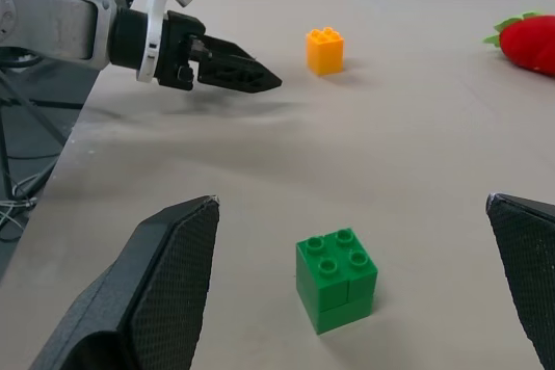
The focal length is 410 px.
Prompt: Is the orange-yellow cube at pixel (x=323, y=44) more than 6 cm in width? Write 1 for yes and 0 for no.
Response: 0

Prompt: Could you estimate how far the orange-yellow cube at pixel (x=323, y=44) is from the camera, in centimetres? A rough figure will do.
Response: 44

